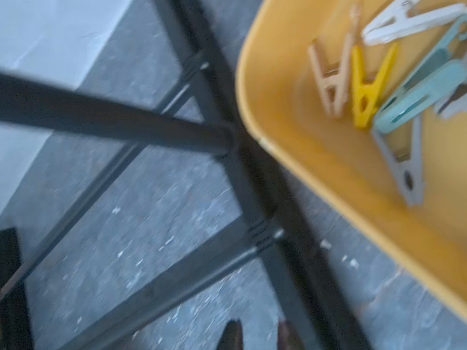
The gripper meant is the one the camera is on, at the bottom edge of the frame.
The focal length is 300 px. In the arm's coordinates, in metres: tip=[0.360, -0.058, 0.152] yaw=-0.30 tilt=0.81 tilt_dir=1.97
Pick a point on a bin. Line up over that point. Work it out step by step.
Bin: pixel (452, 265)
Where the gripper would land: (375, 263)
Error right in the image ≈ 0.048 m
Error up in the image ≈ 0.008 m
Image right, in the arm's axes = (cos(yaw), sin(yaw)) = (cos(-0.30), sin(-0.30)) = (0.955, -0.296)
Image up, in the arm's axes = (-sin(yaw), cos(yaw)) = (0.296, 0.955)
Move = error right × image right + error up × image up = 0.048 × (0.955, -0.296) + 0.008 × (0.296, 0.955) = (0.048, -0.007) m
New position = tip + move = (0.360, -0.058) + (0.048, -0.007) = (0.408, -0.065) m
Distance to move = √(0.048² + (-0.007)²) = 0.049 m
Already lined up (within 0.02 m)? 0.049 ≥ 0.02, so no
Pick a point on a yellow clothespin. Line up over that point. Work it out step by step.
Yellow clothespin: pixel (370, 90)
Where the gripper would land: (375, 263)
Error right in the image ≈ 0.005 m
Error up in the image ≈ 0.110 m
Image right, in the arm's axes = (cos(yaw), sin(yaw)) = (cos(-0.30), sin(-0.30)) = (0.955, -0.296)
Image up, in the arm's axes = (-sin(yaw), cos(yaw)) = (0.296, 0.955)
Move = error right × image right + error up × image up = 0.005 × (0.955, -0.296) + 0.110 × (0.296, 0.955) = (0.037, 0.104) m
New position = tip + move = (0.360, -0.058) + (0.037, 0.104) = (0.397, 0.046) m
Distance to move = √(0.037² + 0.104²) = 0.110 m
Already lined up (within 0.02 m)? 0.110 ≥ 0.02, so no
